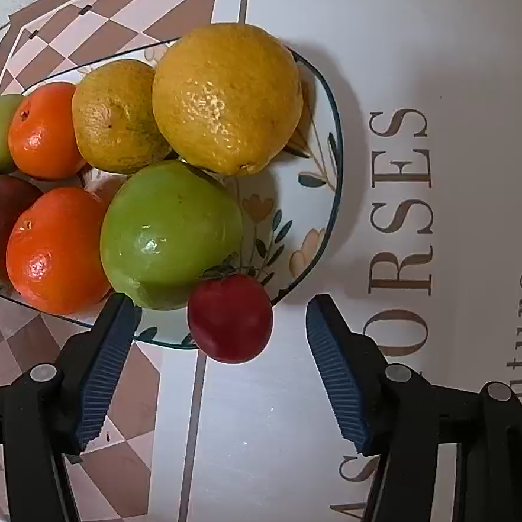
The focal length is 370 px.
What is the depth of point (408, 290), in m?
0.135
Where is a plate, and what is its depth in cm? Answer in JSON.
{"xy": [325, 184], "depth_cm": 13.6}
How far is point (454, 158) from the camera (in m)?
0.138
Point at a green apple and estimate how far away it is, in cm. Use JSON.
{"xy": [171, 235], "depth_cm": 12.3}
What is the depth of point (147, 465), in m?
0.159
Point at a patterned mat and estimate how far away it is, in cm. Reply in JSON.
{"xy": [488, 173], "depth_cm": 13.0}
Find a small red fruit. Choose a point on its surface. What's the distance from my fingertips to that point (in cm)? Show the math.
Where the fingertips would meet: pixel (221, 308), depth: about 12.9 cm
Small red fruit: pixel (231, 318), depth: about 10.8 cm
Forward = object depth - fingertip depth = 10.8 - 12.9 = -2.1 cm
Right of the fingertips: about 0.3 cm
Down from the fingertips: about -0.3 cm
Straight-line distance = sqrt(forward^2 + right^2 + down^2) = sqrt((-2.1)^2 + 0.3^2 + (-0.3)^2) = 2.1 cm
